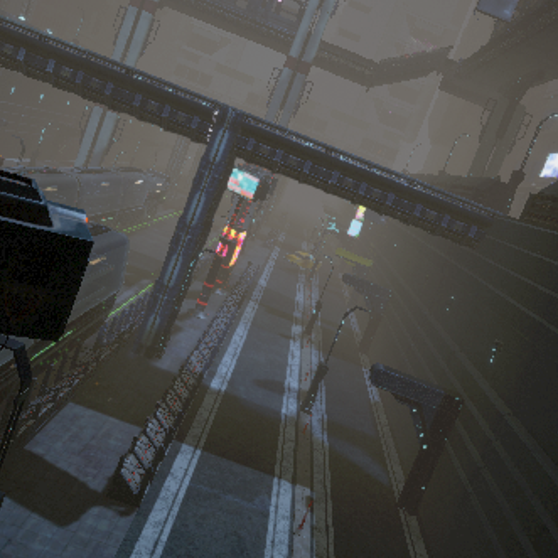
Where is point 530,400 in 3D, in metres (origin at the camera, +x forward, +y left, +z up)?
(16.34, -7.66, -3.58)

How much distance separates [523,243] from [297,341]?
1900 cm

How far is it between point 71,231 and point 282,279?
46.3 meters

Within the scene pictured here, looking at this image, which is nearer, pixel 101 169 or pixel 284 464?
pixel 284 464

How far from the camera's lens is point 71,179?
34.9 m

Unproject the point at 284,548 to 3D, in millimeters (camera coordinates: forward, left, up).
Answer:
(17286, -244, -7977)

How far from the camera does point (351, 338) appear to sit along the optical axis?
41.7 meters

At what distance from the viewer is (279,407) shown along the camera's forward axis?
85.7ft

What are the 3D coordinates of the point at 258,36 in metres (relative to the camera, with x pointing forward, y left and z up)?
(46.55, 1.72, 21.98)

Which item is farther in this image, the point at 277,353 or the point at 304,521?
the point at 277,353

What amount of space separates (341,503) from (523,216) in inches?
523

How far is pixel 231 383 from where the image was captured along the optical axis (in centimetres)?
2668

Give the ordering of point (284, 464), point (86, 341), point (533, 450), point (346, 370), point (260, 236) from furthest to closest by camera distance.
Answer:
point (260, 236), point (346, 370), point (86, 341), point (284, 464), point (533, 450)

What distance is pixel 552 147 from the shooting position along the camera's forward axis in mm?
57021

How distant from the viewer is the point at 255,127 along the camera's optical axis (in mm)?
23153

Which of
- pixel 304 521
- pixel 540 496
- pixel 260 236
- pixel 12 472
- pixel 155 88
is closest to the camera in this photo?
pixel 540 496

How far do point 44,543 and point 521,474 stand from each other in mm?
12517

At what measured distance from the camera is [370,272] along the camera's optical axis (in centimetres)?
4958

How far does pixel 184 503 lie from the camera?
57.8ft

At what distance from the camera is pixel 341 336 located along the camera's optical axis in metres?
41.1

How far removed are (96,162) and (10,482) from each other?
119ft

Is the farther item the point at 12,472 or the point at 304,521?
the point at 304,521

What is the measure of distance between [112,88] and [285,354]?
58.4 ft
